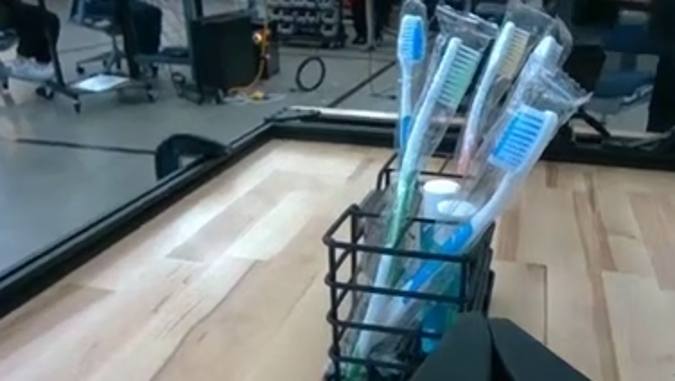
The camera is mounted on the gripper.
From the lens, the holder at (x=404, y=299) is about thirty-one centimetres away.
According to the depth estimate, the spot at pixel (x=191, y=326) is forty-three centimetres from the camera.
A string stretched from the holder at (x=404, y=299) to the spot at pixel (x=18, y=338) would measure twenty-eight centimetres.
